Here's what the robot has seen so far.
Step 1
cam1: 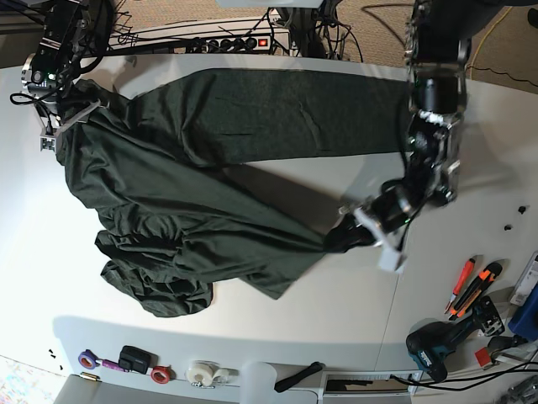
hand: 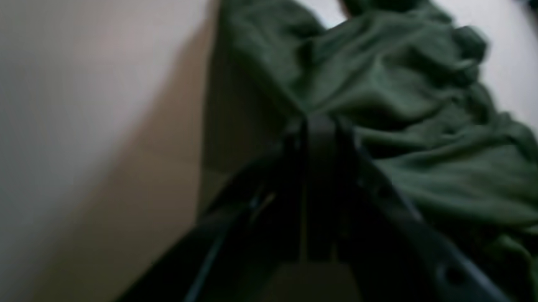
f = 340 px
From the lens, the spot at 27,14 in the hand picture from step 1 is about 17.1 cm away.
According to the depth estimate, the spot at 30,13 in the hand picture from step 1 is 17.2 cm from the camera.
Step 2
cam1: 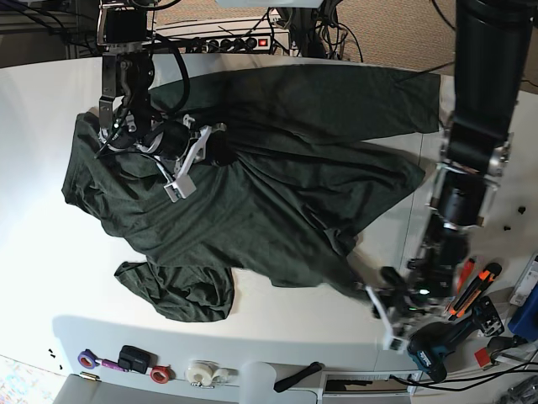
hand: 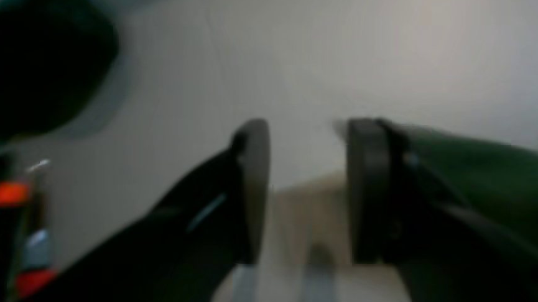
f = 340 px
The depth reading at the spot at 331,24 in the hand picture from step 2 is 19.6 cm.
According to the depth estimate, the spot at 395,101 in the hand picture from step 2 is 17.7 cm from the camera.
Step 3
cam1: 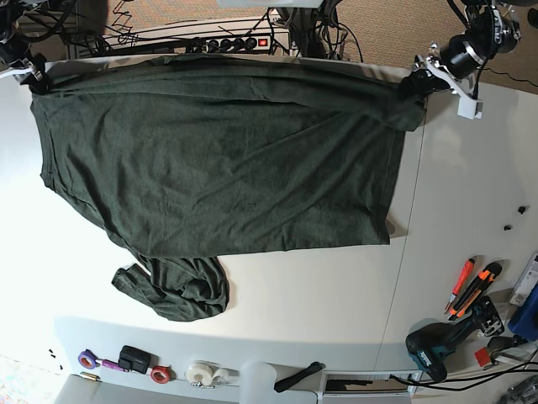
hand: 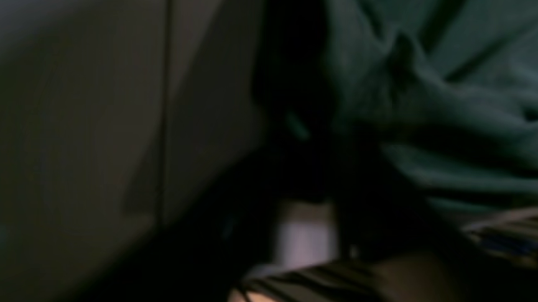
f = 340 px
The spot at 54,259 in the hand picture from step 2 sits 22.5 cm from the camera.
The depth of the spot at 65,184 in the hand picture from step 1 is 14.6 cm.
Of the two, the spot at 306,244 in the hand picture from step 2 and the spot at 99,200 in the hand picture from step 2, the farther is the spot at 99,200 in the hand picture from step 2.
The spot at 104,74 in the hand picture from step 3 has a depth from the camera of 9.3 cm.
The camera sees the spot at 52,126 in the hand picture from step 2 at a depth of 24.1 cm.
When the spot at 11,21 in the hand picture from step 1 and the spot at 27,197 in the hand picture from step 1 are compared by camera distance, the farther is the spot at 11,21 in the hand picture from step 1.
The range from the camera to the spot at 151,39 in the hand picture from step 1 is 19.8 cm.
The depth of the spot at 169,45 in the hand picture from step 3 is 10.0 cm.
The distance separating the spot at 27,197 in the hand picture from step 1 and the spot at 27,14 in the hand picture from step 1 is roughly 8.6 cm.
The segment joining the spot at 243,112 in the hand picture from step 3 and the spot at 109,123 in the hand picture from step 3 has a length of 3.7 cm.
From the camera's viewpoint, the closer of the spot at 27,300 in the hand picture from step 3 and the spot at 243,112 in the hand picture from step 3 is the spot at 27,300 in the hand picture from step 3.
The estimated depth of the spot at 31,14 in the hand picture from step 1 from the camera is 17.2 cm.
